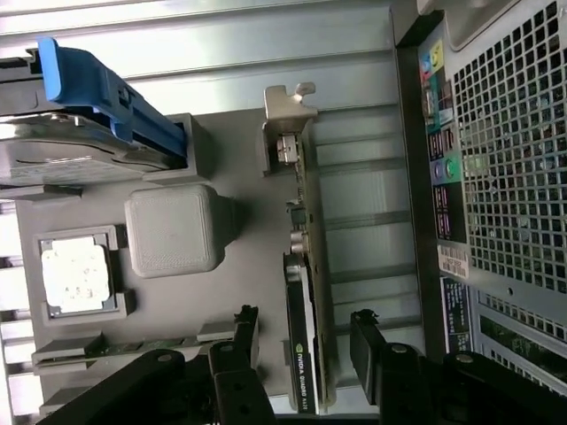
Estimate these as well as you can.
Camera distance of the spot at (320, 348)?
0.178m.
Along the viewing direction, how far away is the gpu @ (306, 266)?
0.177m.
Using depth, how far is the spot at (120, 231) from the gpu @ (306, 266)?
0.143m.
Estimate the camera's range to the spot at (123, 357).
0.226m.
What's the distance to the spot at (424, 260) from the camera position?
0.243m.
Please report the distance between the lens and the spot at (244, 165).
0.250m.
Camera distance of the spot at (264, 327)?
0.255m.
closer one? the spot at (120, 231) / the spot at (222, 249)
The spot at (222, 249).
